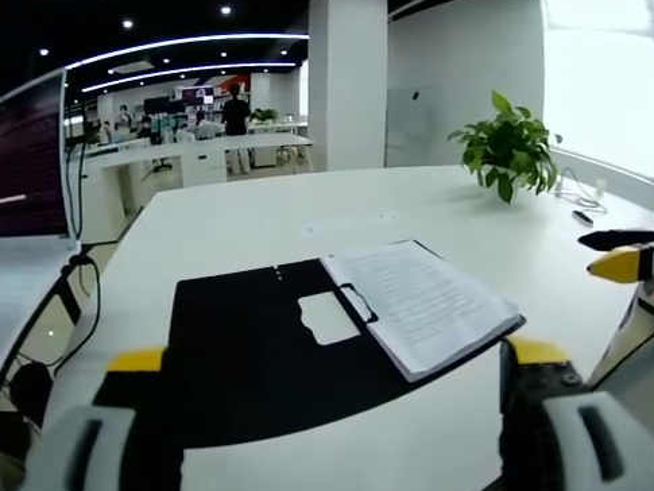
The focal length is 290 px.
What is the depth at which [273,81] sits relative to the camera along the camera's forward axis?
600.6 cm

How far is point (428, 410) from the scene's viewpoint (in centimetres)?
24.9

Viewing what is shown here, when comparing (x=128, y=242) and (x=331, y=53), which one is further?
(x=331, y=53)

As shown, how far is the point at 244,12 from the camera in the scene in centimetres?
327.7

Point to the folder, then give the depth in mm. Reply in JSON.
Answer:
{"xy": [267, 347], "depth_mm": 340}

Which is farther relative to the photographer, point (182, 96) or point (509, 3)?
point (182, 96)

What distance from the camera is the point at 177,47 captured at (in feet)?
13.858

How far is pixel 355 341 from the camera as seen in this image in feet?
1.151

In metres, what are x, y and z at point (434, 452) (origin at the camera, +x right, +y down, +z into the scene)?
(0.098, 0.201, 0.203)

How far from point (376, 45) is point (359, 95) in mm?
639

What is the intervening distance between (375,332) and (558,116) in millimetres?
2553

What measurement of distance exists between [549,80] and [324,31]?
229.3 centimetres

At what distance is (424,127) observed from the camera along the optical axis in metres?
3.148

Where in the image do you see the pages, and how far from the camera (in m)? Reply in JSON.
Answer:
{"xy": [422, 304], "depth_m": 0.392}

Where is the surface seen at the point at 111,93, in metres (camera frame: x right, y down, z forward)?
(-5.368, -3.501, 4.677)

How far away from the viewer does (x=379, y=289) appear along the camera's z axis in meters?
0.434

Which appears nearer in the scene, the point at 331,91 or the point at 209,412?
the point at 209,412

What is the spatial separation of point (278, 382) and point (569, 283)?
0.551m

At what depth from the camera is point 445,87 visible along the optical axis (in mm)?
2723
